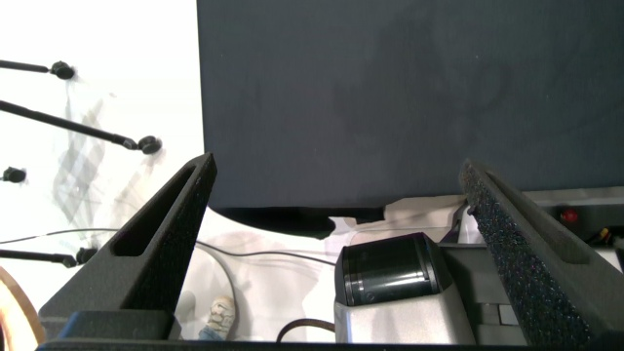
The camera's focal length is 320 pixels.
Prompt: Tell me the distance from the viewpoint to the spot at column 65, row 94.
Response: 168 centimeters.

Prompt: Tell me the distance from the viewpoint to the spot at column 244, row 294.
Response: 128 centimeters.

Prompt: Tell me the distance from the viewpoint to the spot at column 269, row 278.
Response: 124 centimeters.

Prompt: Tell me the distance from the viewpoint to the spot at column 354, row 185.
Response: 37 centimeters.

